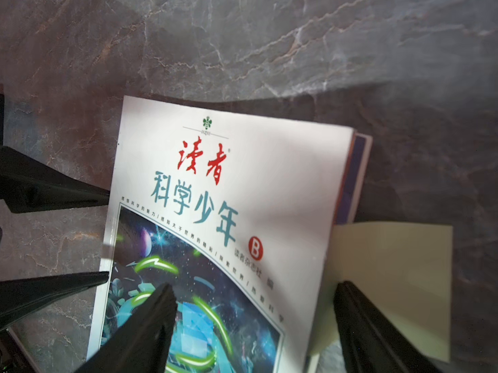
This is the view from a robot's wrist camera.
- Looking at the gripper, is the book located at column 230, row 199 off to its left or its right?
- left
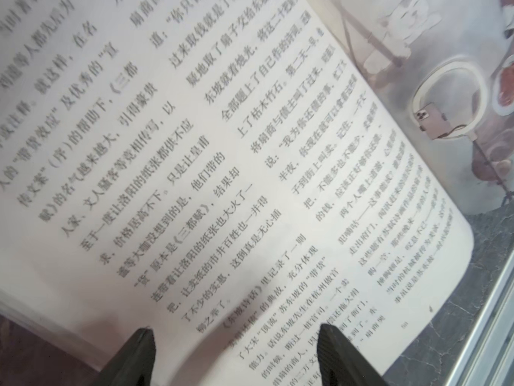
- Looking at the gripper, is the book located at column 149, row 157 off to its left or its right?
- left
